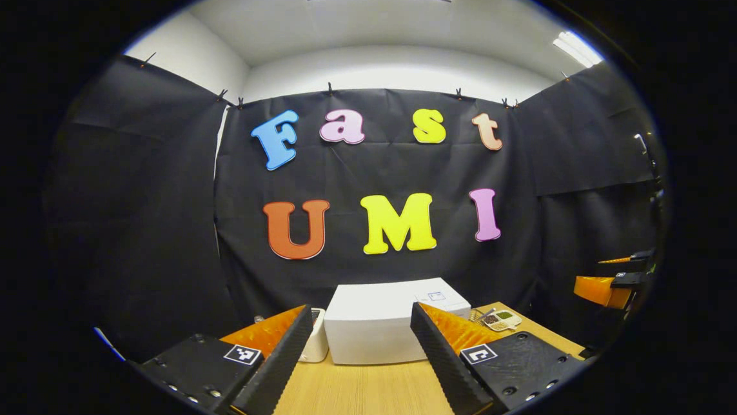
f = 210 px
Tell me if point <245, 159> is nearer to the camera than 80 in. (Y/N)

Y

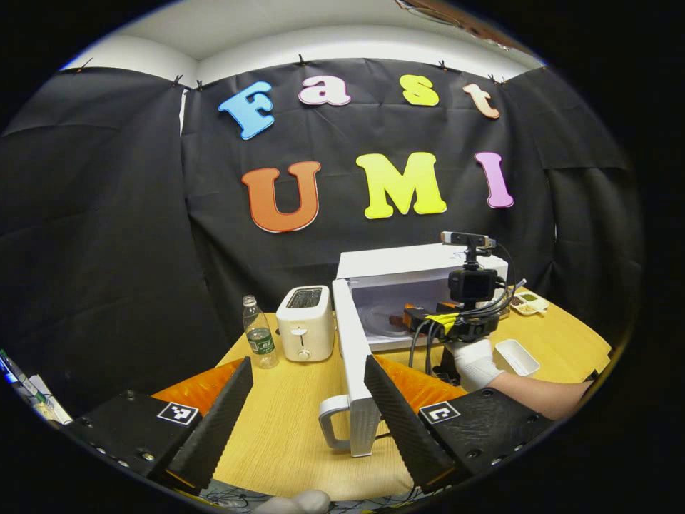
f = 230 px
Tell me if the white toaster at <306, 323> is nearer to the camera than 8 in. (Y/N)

N

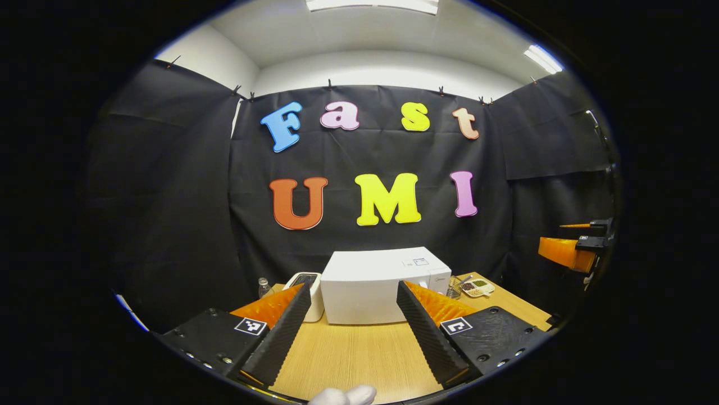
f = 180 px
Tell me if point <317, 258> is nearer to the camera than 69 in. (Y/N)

Y

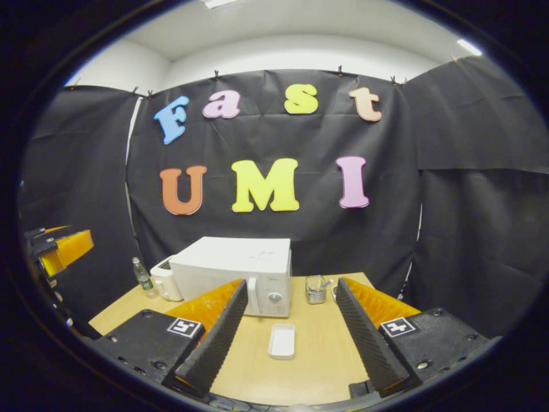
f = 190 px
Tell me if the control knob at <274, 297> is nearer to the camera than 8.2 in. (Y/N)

N

